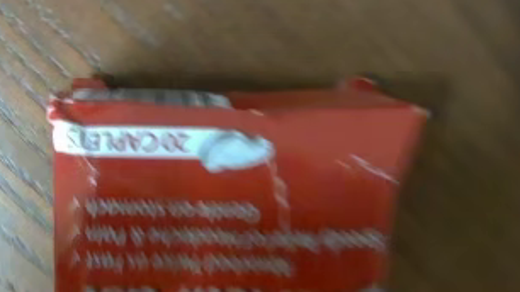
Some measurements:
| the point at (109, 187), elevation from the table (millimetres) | 36 |
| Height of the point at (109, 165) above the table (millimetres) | 35 |
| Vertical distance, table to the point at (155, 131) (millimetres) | 35 |
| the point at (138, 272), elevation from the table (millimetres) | 37 |
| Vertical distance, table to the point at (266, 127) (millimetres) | 35 |
